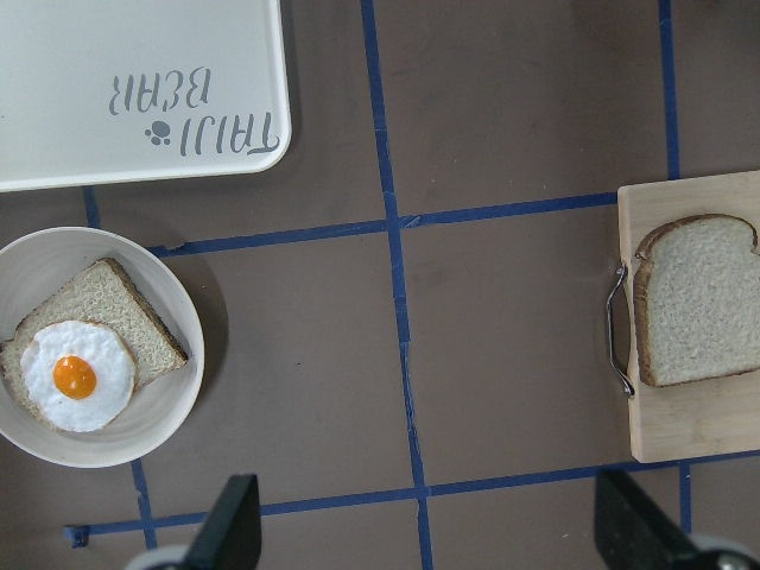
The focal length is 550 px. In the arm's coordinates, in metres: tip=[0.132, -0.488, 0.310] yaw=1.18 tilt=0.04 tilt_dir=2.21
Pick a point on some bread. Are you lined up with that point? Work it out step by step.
Bread: pixel (697, 276)
Where the gripper would land: (389, 327)
Offset right in the image ≈ 0.247 m
Offset up in the image ≈ 0.039 m
Image right, in the arm's axes = (cos(yaw), sin(yaw)) = (cos(1.18), sin(1.18)) = (0.381, 0.925)
Image up, in the arm's axes = (-sin(yaw), cos(yaw)) = (-0.925, 0.381)
Move = offset right × image right + offset up × image up = 0.247 × (0.381, 0.925) + 0.039 × (-0.925, 0.381) = (0.058, 0.243) m
Goal = tip + move = (0.132, -0.488) + (0.058, 0.243) = (0.190, -0.245) m
Distance to move = √(0.058² + 0.243²) = 0.250 m
Lined up (within 0.02 m)? 0.250 ≥ 0.02, so no
